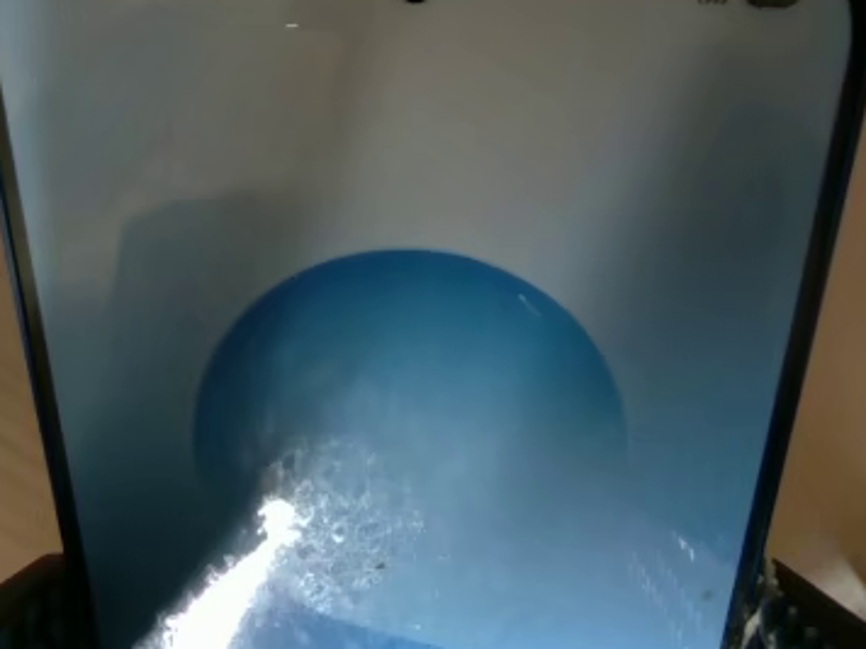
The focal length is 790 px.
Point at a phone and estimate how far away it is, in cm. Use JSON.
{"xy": [419, 154], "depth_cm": 7.0}
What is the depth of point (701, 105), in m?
0.068
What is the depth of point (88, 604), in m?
0.091
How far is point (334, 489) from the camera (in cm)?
8.3
